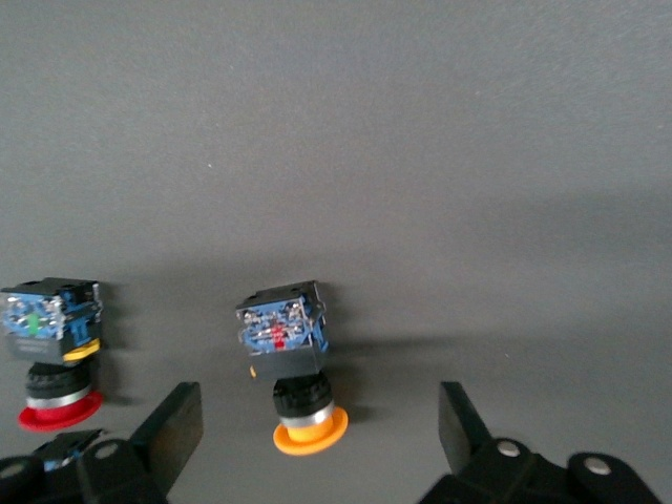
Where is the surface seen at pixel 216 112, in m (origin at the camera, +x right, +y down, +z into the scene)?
(-0.061, -0.070, 0.201)

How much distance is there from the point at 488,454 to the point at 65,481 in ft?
0.349

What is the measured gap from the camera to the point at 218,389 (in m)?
0.239

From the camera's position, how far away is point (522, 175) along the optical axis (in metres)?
0.187

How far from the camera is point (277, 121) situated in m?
0.198

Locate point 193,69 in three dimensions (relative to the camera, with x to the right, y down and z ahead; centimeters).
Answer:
(-7.1, -9.0, 19.8)

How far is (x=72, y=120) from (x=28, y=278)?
0.330ft

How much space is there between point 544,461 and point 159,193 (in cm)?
20.5

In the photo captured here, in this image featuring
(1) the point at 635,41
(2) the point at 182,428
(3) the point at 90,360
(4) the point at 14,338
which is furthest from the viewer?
(3) the point at 90,360

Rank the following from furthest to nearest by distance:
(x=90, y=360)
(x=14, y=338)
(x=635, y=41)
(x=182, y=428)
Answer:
1. (x=90, y=360)
2. (x=14, y=338)
3. (x=635, y=41)
4. (x=182, y=428)

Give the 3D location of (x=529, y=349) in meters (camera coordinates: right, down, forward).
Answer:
(0.097, 0.048, 0.205)

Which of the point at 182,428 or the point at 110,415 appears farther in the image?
the point at 110,415

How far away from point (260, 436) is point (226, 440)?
0.023 meters

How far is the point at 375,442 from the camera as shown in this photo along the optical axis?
0.760ft

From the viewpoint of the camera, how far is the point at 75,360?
0.720 ft

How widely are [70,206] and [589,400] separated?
0.297 m

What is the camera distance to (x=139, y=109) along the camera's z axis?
0.207 meters

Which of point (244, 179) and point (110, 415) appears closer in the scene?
point (244, 179)

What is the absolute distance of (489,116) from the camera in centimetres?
18.3

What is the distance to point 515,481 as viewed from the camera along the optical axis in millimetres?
92

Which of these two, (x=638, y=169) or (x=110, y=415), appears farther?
(x=110, y=415)

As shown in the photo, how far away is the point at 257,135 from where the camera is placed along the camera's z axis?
0.201 metres

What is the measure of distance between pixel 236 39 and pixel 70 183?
122 millimetres
